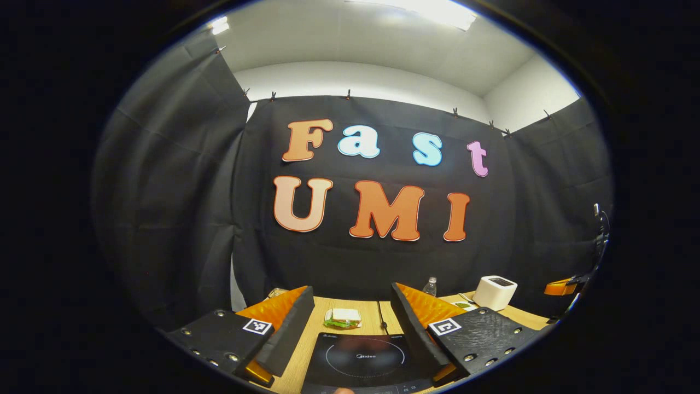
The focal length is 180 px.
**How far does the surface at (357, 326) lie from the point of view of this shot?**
The surface at (357, 326) appears at a camera distance of 48.3 cm.

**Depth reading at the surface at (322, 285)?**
From the look of it, the surface at (322, 285) is 84.7 cm from the camera.

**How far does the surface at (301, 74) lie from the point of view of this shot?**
Measured from the camera, the surface at (301, 74) is 115.6 cm away.

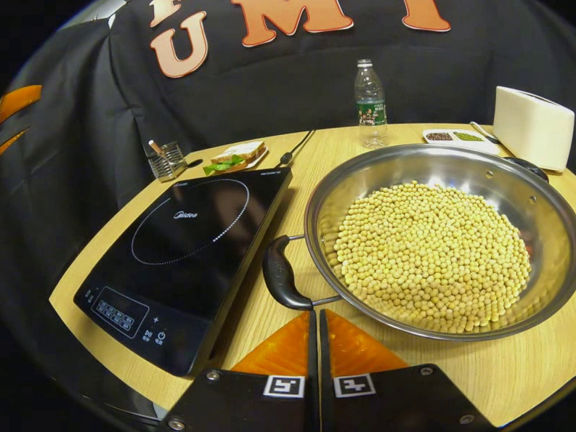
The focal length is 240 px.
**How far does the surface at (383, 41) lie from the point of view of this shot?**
The surface at (383, 41) appears at a camera distance of 45.5 cm.

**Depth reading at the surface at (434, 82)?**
From the look of it, the surface at (434, 82) is 49.5 cm from the camera.

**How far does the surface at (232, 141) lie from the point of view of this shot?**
Measured from the camera, the surface at (232, 141) is 80.6 cm away.

